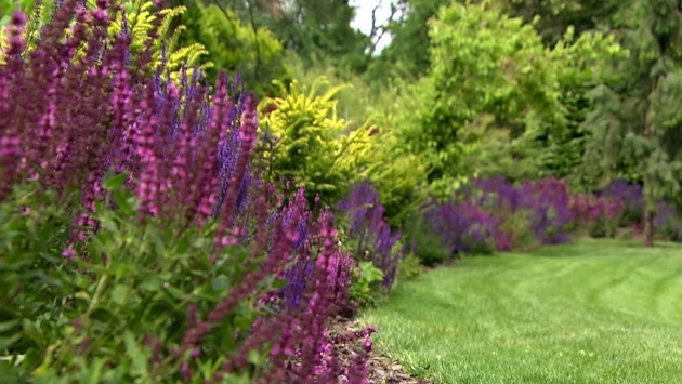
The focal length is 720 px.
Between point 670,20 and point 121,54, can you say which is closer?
point 121,54

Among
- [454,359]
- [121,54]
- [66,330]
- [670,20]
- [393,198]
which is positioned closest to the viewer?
[66,330]

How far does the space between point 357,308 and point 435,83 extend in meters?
6.98

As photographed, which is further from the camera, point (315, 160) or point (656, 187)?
point (656, 187)

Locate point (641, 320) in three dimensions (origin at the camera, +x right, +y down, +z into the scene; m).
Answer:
(3.16, 1.36, 7.62)

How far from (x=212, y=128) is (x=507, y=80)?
11.4 meters

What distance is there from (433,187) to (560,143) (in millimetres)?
11295

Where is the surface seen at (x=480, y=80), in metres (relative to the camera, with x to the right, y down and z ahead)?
(2.40, -1.92, 12.45)

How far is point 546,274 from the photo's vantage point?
422 inches

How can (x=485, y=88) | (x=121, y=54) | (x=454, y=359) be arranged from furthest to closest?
(x=485, y=88), (x=454, y=359), (x=121, y=54)

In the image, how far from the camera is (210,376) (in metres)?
1.62

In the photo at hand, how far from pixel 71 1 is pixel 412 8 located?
99.4 feet

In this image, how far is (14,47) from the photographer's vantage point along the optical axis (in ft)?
6.08

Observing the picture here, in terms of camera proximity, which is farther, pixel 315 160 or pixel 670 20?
pixel 670 20

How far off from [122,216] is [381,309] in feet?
15.8

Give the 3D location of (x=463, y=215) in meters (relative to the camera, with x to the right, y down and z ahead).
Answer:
(2.17, 0.42, 12.76)

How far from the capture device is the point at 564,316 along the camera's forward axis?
746 centimetres

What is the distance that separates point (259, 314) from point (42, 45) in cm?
93

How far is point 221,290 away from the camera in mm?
1845

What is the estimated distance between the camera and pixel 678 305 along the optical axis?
8896 millimetres

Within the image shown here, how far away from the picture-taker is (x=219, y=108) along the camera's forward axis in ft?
6.33

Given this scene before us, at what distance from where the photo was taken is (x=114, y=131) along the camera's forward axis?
2.22 metres

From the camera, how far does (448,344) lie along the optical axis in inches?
204
